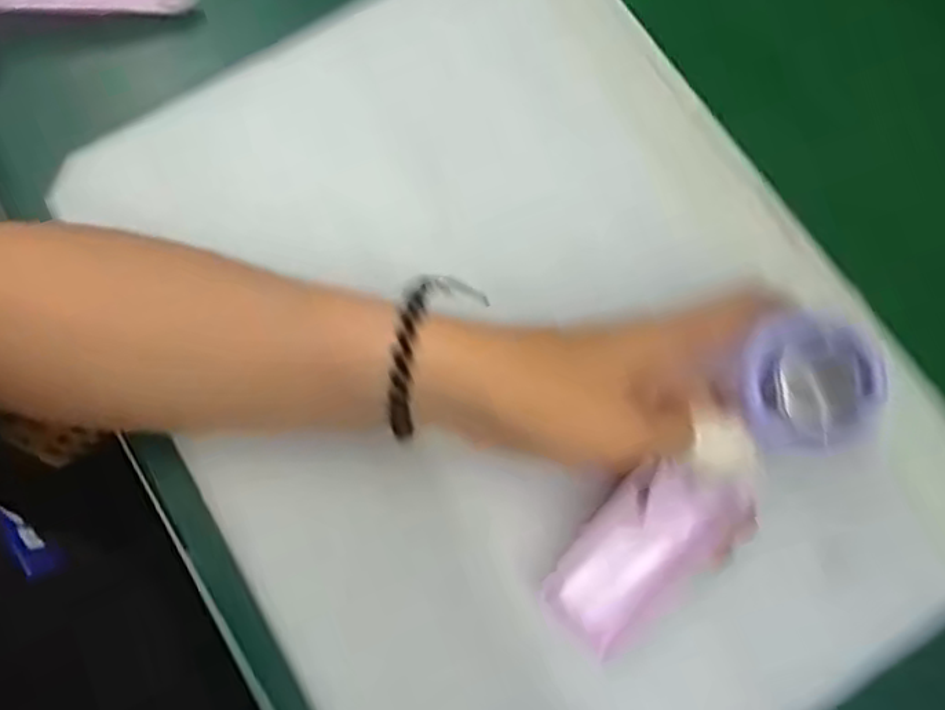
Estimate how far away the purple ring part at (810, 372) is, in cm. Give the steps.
Edges: (732, 380), (886, 380)
Real size ~ 6.1 cm
Size in pixels = 886 - 732 = 154 px
Focal length ~ 850 px
Depth = focal length * real size / size in pixels = 850 * 6.1 / 154 = 33.7 cm
